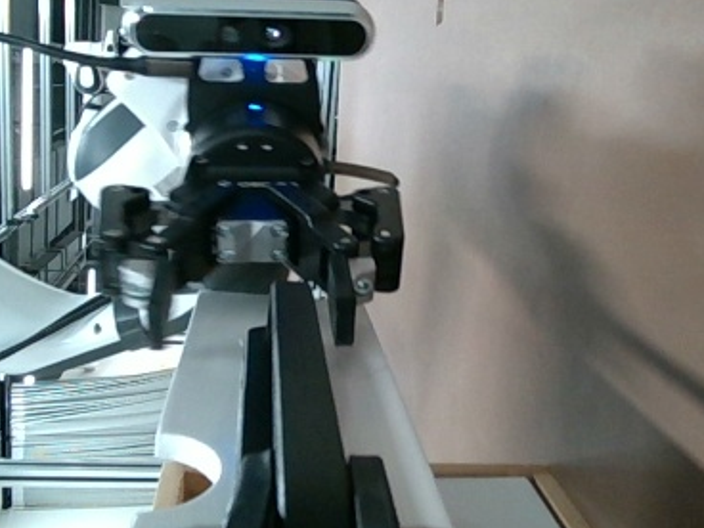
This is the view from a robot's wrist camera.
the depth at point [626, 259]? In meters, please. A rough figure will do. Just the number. 0.34
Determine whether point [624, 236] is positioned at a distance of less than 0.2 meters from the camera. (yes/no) no
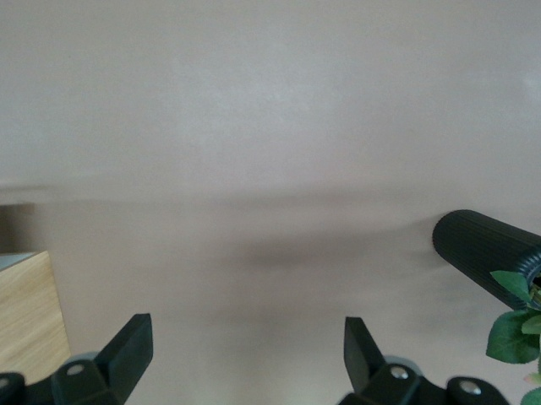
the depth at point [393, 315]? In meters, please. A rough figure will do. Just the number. 0.59
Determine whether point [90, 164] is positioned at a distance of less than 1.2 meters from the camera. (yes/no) yes
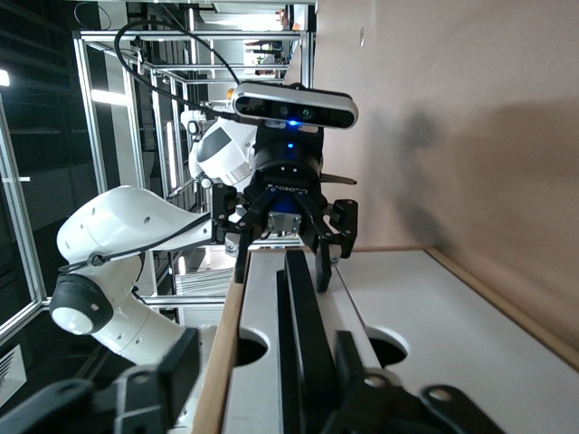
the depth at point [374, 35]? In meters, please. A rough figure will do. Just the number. 0.57
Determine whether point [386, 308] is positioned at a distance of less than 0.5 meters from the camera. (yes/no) yes
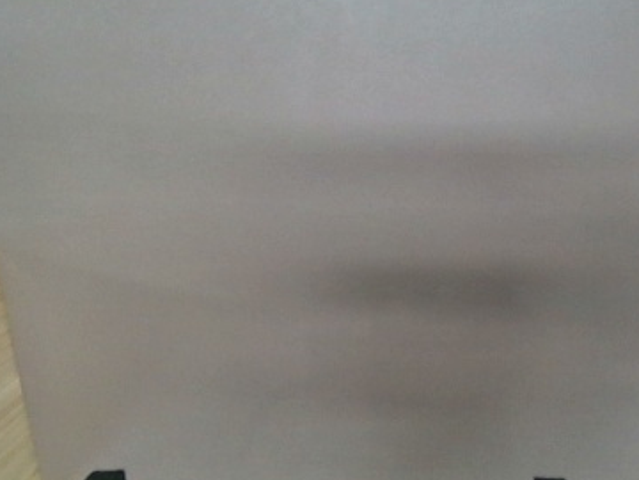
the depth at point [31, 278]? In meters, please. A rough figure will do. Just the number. 0.58
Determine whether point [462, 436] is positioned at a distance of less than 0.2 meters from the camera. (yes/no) no
